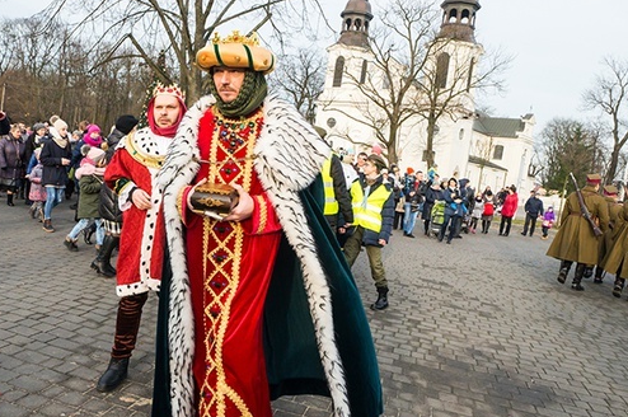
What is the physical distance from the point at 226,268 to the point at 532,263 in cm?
1258

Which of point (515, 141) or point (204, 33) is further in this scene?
point (515, 141)

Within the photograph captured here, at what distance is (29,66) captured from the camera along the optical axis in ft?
141

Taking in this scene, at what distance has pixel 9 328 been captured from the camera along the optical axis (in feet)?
14.8

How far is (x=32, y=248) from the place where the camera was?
7781 millimetres

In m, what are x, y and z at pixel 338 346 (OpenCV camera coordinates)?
(0.13, 0.72, 2.74)

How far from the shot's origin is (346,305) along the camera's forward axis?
2.71 m

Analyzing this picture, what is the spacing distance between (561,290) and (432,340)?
5371mm

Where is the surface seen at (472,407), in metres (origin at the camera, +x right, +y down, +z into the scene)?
(1.24, 1.56, 4.14)

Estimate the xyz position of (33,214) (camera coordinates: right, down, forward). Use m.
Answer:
(-5.71, 0.11, 10.70)

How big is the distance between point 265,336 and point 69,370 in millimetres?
1856

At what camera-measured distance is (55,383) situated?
3628mm

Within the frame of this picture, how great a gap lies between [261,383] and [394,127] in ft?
97.6

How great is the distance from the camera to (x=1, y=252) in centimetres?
726

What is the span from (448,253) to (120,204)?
11.2 metres

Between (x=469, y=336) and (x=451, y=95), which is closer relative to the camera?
(x=469, y=336)

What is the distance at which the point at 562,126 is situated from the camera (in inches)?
2678

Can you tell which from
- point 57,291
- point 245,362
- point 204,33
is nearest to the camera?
point 245,362

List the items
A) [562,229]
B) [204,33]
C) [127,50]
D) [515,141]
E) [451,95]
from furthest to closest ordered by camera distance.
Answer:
[515,141]
[451,95]
[127,50]
[204,33]
[562,229]

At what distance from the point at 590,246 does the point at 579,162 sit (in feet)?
171

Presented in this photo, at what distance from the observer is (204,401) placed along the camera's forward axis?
2.58 meters

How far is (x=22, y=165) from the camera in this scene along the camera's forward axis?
12120 mm

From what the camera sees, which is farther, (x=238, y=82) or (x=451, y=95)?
(x=451, y=95)
